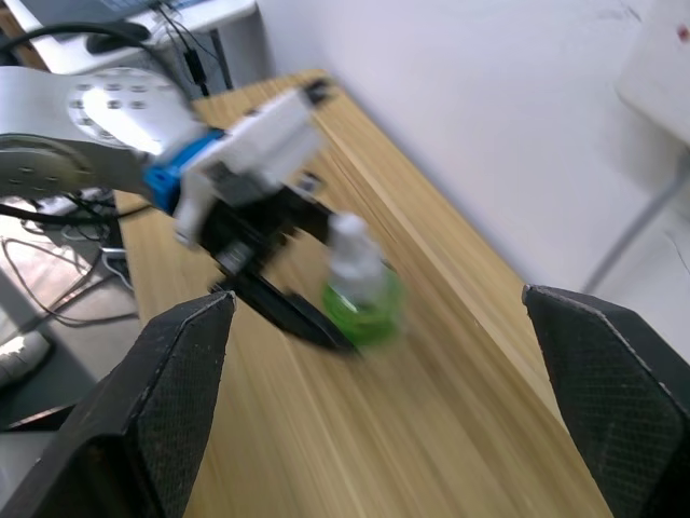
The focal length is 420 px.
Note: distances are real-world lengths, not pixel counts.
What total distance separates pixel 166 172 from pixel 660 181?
26.5cm

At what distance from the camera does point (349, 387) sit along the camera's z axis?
29.4 cm

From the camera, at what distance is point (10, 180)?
0.751 feet

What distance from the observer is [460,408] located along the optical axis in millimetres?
284

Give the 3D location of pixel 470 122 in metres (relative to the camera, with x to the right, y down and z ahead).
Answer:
(0.107, -0.119, 0.359)

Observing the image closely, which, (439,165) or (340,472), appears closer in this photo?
(340,472)

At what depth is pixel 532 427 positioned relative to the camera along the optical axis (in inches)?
10.82

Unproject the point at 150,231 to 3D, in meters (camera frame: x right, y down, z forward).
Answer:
(-0.185, -0.028, 0.398)

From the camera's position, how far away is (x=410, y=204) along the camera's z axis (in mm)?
411

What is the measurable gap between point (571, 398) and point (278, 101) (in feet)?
0.520

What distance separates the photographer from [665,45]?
0.178 meters

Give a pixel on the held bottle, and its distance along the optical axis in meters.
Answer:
[361,288], 0.242 meters

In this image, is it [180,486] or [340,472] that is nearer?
[180,486]

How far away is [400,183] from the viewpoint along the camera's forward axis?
430mm

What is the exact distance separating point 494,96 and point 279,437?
28.9 cm

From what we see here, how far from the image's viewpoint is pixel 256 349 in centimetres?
31.4

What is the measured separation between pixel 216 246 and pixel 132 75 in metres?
0.119

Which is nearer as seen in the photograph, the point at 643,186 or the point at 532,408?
the point at 643,186
